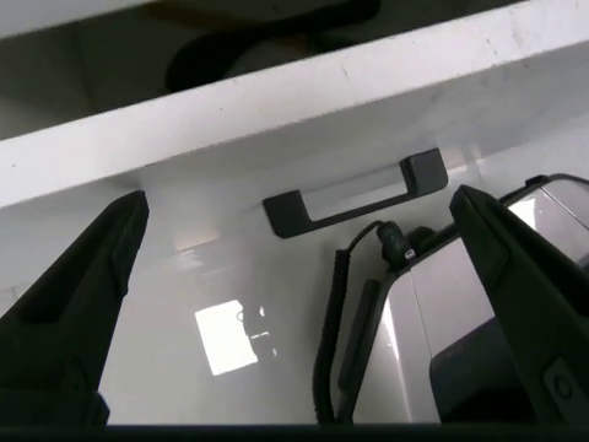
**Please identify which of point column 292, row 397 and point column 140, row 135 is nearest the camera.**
Point column 140, row 135.

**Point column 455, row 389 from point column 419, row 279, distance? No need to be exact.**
Roughly 4 inches.

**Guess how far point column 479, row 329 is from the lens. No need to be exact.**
Roughly 16 inches.

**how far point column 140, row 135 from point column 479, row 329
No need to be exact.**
Roughly 15 inches.

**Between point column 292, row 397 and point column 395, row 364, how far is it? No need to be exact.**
Roughly 8 inches.

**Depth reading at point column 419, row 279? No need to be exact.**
Roughly 16 inches.

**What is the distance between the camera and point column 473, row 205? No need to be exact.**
Roughly 5 inches.

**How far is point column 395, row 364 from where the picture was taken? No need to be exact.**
Roughly 15 inches.

